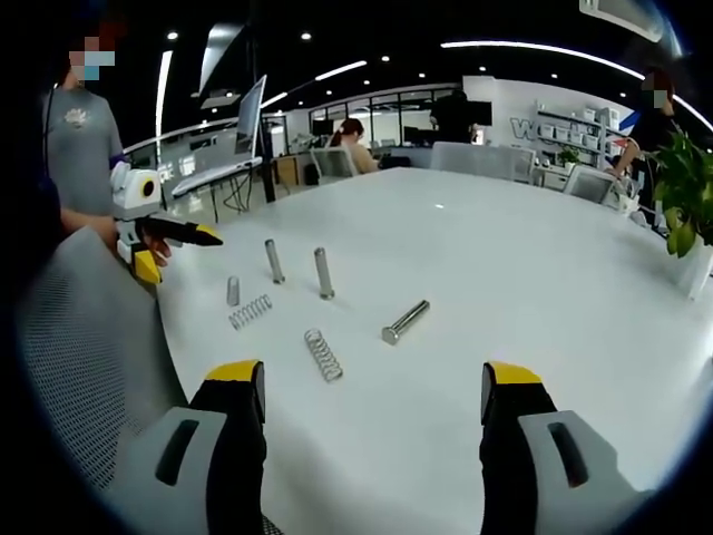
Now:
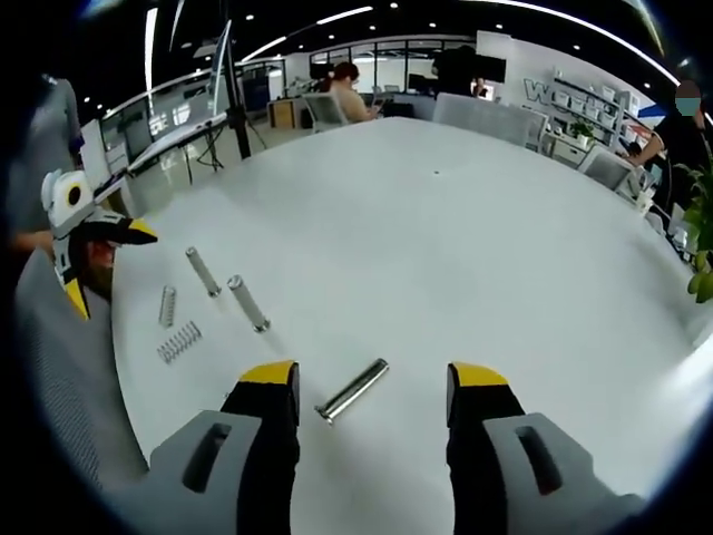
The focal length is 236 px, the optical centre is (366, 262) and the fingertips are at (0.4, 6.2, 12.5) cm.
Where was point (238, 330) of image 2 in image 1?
[306, 300]
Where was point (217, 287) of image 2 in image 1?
[282, 276]
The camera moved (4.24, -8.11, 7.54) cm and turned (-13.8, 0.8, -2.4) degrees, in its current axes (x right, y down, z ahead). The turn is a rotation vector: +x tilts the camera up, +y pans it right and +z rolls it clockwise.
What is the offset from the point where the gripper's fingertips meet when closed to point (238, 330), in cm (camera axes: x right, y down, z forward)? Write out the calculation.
Match in image 1: (306, 300)
Lens distortion: too large to triangulate
Depth ~ 18.0 cm
Right of the camera ~ -11.2 cm
Down from the camera ~ 5.9 cm
Offset = (right, down, depth) - fingertips = (-11.2, 5.9, 18.0) - (0.4, 6.2, 12.5) = (-11.6, -0.3, 5.5) cm
Is that point where the fingertips would close? no
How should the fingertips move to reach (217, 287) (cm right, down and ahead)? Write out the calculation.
Match in image 1: (282, 276)
Lens distortion: large, but it mostly cancels out here
With the camera's turn undone = (282, 276) rotated by (13.8, -0.8, 2.4) degrees = (277, 215)
Disparity in y = 215 - 287 = -72 px
Pixels from centre = 215 - 262 = -47 px
Depth = (focal length * move down - pixels from centre * move ahead) / disparity = (236 * (-8.11) - (-47) * 7.54) / (-72) = (-1913.96 - (-354.38)) / (-72) = -1559.58 / (-72) = 21.7 cm
Right of the camera ~ -15.9 cm
Down from the camera ~ 2.6 cm
Offset = (right, down, depth) - fingertips = (-15.9, 2.6, 21.7) - (0.4, 6.2, 12.5) = (-16.3, -3.6, 9.2) cm
Is that point where the fingertips would close? no
